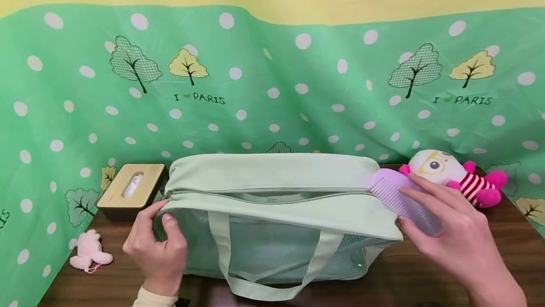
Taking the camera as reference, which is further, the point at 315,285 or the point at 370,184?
the point at 315,285

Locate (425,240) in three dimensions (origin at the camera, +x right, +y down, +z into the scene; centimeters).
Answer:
(17.9, 11.4, 30.4)

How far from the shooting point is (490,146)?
65.7 cm

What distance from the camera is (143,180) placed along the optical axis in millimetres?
629

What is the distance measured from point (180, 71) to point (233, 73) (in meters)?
0.107

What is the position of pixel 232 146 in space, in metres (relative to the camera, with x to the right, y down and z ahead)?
(-0.106, -0.019, 0.692)

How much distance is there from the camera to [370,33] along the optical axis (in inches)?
19.83

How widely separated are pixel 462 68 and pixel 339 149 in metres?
0.307

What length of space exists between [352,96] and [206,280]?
50.3cm

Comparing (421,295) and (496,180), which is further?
(496,180)

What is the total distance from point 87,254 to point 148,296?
287mm

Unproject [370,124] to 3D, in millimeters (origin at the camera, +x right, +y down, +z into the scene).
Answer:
(223, -71, 609)

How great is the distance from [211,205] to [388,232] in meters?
0.226

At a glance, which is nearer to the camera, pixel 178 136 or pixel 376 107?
pixel 376 107

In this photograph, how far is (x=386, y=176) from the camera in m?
0.353

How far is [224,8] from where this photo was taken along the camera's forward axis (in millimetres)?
465

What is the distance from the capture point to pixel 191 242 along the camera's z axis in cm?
47.3

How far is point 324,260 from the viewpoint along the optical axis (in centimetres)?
33.4

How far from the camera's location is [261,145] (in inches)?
27.19

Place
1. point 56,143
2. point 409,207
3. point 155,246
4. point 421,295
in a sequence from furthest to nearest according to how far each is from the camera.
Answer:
1. point 56,143
2. point 421,295
3. point 409,207
4. point 155,246

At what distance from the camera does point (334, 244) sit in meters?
0.316

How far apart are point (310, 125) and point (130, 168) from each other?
18.62 inches

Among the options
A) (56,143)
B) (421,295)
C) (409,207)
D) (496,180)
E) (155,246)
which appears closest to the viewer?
(155,246)
